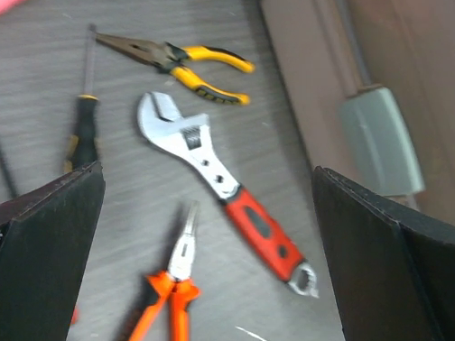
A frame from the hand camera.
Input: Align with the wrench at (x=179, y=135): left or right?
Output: That's left.
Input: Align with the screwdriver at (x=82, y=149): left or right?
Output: That's left.
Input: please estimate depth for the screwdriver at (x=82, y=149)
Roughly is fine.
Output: Looks like 283 millimeters.
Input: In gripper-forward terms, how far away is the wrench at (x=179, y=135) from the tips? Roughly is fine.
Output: 123 millimeters forward.
